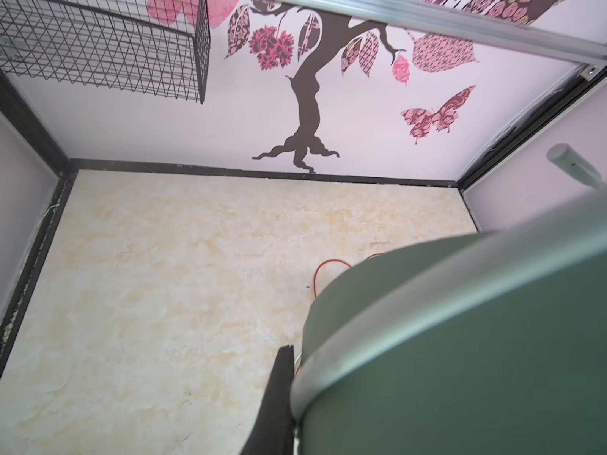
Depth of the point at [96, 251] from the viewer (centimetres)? Roughly 53 centimetres.
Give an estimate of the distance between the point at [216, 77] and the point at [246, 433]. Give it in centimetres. Roughly 63 centimetres.
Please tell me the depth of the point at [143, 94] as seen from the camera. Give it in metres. Roughly 0.51 metres.
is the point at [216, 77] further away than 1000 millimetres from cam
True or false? False.
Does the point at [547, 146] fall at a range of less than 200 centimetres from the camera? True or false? True.
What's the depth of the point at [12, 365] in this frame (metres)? Roughly 0.42 metres.
